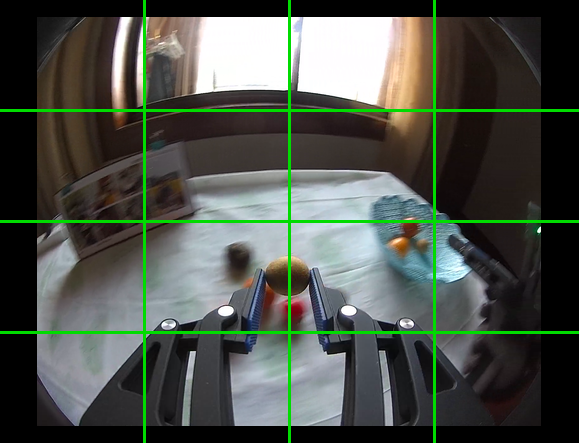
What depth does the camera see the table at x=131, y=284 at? About 20.7 cm
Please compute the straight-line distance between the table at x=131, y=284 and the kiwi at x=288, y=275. About 25.5 cm
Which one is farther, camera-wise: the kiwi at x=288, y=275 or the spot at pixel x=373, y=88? The spot at pixel x=373, y=88
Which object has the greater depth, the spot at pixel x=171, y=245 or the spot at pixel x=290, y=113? The spot at pixel x=290, y=113
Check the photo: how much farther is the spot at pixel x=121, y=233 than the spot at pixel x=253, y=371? About 10.8 cm
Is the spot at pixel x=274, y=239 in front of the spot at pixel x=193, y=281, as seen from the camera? No
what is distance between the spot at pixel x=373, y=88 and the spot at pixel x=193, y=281 About 112.3 cm
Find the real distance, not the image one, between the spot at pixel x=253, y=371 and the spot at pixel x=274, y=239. About 20.2 cm
